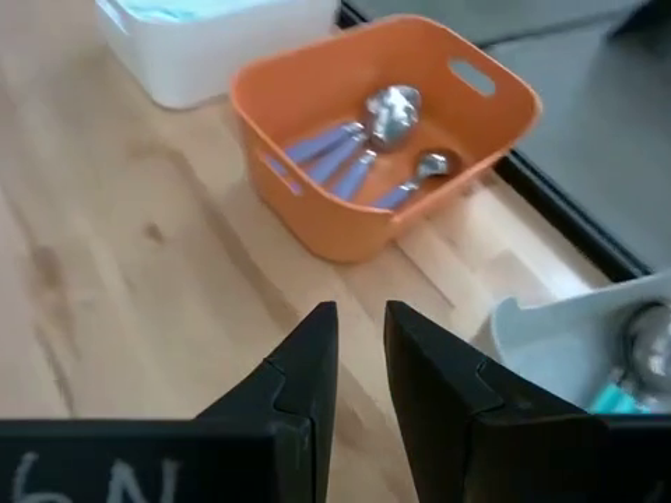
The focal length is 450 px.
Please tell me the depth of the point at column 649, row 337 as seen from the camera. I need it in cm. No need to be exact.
29 centimeters

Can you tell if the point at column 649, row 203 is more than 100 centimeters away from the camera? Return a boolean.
true

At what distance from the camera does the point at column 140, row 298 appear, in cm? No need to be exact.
28 centimeters

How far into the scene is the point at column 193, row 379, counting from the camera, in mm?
256 millimeters

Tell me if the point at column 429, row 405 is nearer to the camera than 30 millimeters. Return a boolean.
false

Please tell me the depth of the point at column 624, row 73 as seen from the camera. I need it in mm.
2249 millimeters

